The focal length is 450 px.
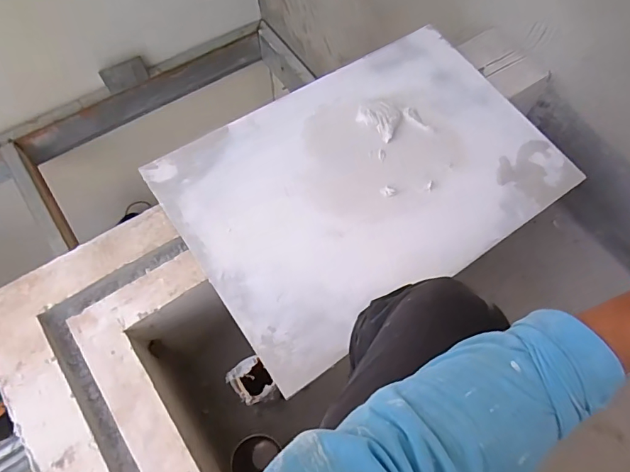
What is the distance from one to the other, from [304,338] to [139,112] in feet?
4.817

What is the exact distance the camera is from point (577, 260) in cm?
95.1

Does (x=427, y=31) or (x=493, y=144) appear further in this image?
(x=427, y=31)

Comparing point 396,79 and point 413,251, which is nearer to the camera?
point 413,251

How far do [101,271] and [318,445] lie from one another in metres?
0.508

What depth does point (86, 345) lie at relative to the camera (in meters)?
0.622

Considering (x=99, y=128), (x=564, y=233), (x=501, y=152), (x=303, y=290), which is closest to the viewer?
(x=303, y=290)

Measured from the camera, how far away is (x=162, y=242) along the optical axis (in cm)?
68.4

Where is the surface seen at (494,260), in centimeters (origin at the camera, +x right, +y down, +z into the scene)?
(38.4, 5.2, 94.3)

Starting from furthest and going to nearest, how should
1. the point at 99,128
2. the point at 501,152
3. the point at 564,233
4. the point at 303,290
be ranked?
the point at 99,128, the point at 564,233, the point at 501,152, the point at 303,290

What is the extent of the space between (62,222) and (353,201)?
1249 mm

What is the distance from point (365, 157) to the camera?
0.730 m

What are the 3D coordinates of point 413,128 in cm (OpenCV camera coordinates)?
(16.4, -17.9, 74.7)

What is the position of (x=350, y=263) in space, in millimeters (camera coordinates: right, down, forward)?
(53, 40, 663)

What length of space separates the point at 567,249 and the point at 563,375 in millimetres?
765

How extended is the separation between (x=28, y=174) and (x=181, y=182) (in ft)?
3.723

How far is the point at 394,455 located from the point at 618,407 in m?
0.778

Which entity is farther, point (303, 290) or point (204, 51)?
point (204, 51)

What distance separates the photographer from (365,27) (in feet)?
4.336

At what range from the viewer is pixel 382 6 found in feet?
3.960

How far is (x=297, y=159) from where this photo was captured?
2.397ft

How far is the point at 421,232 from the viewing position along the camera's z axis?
68.1cm

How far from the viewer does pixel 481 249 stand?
2.219 feet
